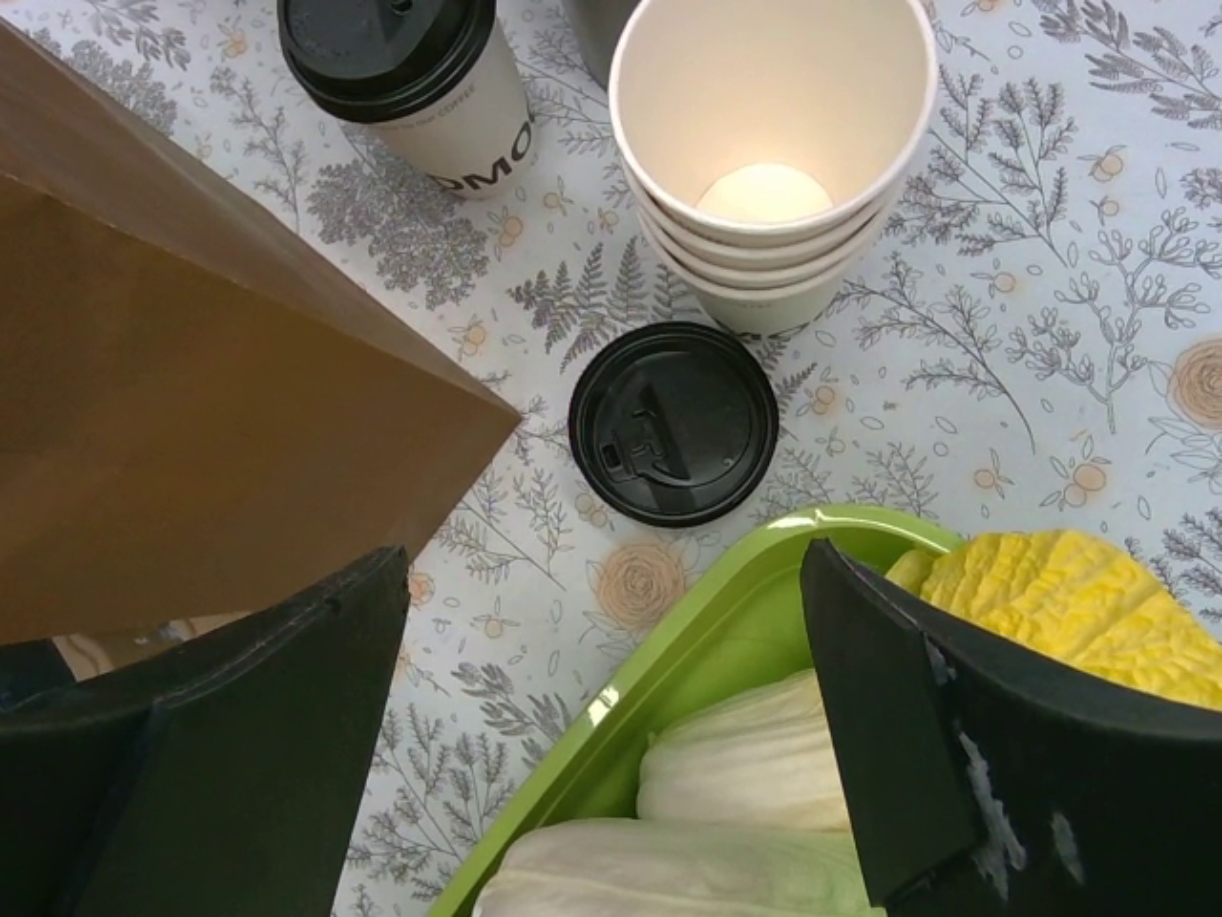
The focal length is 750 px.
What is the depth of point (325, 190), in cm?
41.9
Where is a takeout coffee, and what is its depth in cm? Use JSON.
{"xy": [422, 71], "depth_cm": 28.3}
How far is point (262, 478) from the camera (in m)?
0.233
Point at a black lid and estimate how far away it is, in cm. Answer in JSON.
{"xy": [673, 411], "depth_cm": 34.5}
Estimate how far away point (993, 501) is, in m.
0.329
